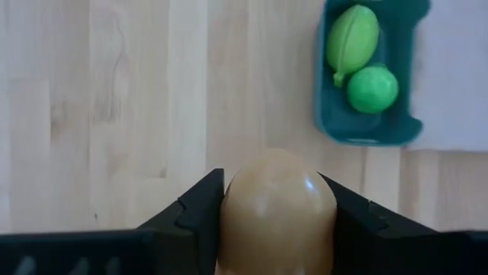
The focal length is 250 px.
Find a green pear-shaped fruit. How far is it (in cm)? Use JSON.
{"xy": [354, 31], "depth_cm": 25.1}
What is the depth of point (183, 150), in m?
0.293
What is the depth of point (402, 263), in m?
0.051
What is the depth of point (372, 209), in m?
0.069
